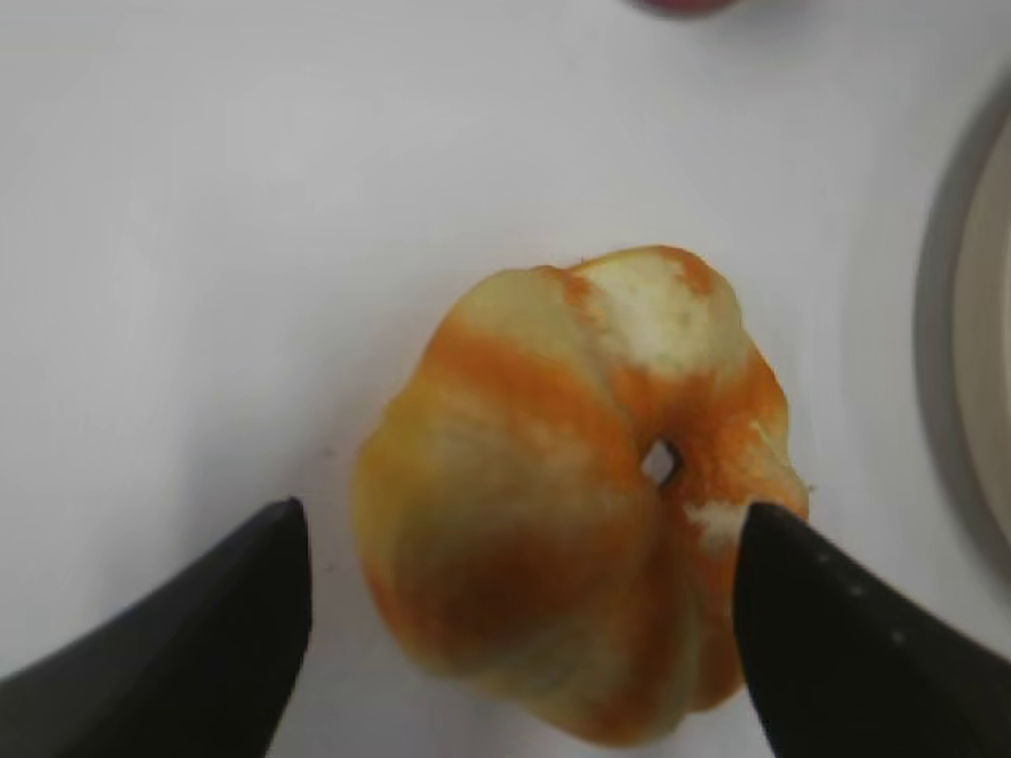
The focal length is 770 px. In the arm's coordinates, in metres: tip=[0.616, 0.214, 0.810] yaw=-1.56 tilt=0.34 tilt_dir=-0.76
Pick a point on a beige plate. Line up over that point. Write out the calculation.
Beige plate: pixel (984, 264)
Spot straight below the gripper: (524, 566)
Offset right in the image ≈ 0.110 m
Offset up in the image ≈ 0.048 m
Image right, in the arm's axes = (cos(yaw), sin(yaw)) = (cos(-1.56), sin(-1.56)) = (0.011, -1.000)
Image up, in the arm's axes = (-sin(yaw), cos(yaw)) = (1.000, 0.011)
Move = offset right · image right + offset up · image up = 0.110 · (0.011, -1.000) + 0.048 · (1.000, 0.011) = (0.049, -0.109) m
New position = tip + move = (0.616, 0.214) + (0.049, -0.109) = (0.665, 0.105) m
Length of the move = √(0.049² + (-0.109)²) = 0.120 m
Lined up to begin with (within 0.02 m)? 0.120 ≥ 0.02, so no
